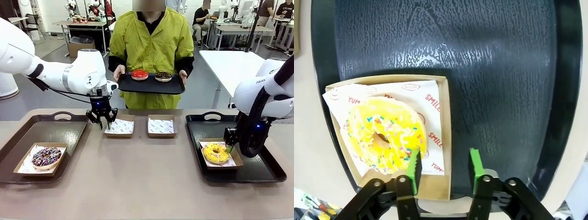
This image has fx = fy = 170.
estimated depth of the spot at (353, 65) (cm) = 16.8
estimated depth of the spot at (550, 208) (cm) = 23.6
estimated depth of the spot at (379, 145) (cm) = 15.7
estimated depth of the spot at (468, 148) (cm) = 19.3
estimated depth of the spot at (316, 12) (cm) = 12.7
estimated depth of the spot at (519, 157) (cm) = 19.2
